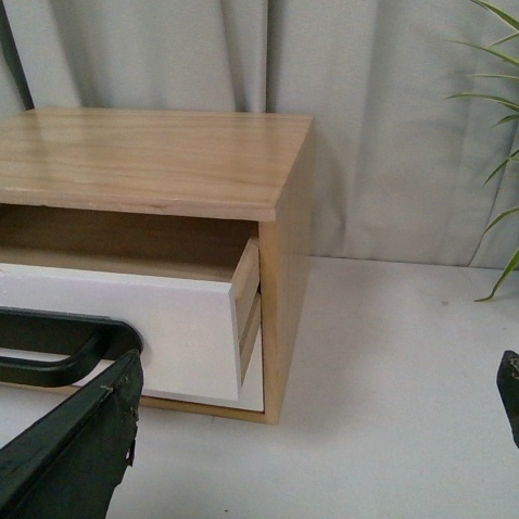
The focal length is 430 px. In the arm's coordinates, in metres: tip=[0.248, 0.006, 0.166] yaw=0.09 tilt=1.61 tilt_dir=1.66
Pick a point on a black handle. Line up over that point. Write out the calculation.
Black handle: pixel (27, 345)
Spot straight below the gripper: below the image
Offset right in the image ≈ -0.153 m
Offset up in the image ≈ 0.118 m
Image right, in the arm's axes = (cos(yaw), sin(yaw)) = (cos(0.09), sin(0.09)) = (0.996, 0.090)
Image up, in the arm's axes = (-sin(yaw), cos(yaw)) = (-0.090, 0.996)
Move = offset right × image right + offset up × image up = -0.153 × (0.996, 0.090) + 0.118 × (-0.090, 0.996) = (-0.163, 0.104) m
New position = tip + move = (0.248, 0.006) + (-0.163, 0.104) = (0.085, 0.110) m
Distance to move = √((-0.163)² + 0.104²) = 0.193 m
Lined up to begin with (within 0.02 m)? 0.193 ≥ 0.02, so no
